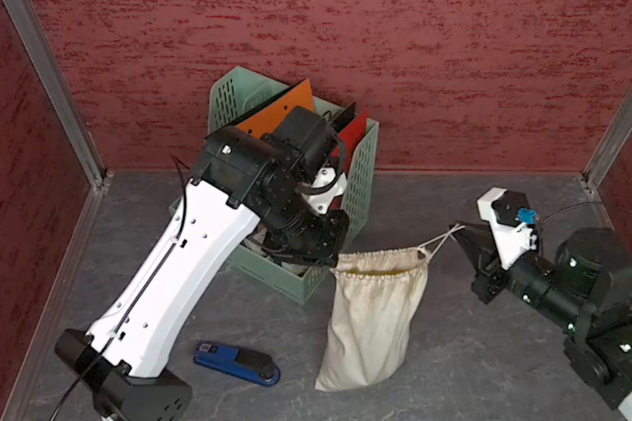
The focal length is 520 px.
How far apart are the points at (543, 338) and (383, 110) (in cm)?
56.2
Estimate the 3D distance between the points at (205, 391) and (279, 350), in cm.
14.7
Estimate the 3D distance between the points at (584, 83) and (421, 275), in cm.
65.5
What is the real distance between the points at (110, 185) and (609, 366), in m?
1.081
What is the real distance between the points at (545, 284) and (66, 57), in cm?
96.5
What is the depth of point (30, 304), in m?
1.014
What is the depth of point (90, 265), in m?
1.071
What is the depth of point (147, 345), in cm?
45.5
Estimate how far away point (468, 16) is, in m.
0.960
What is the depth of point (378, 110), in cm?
113.2
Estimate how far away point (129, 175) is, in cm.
123.7
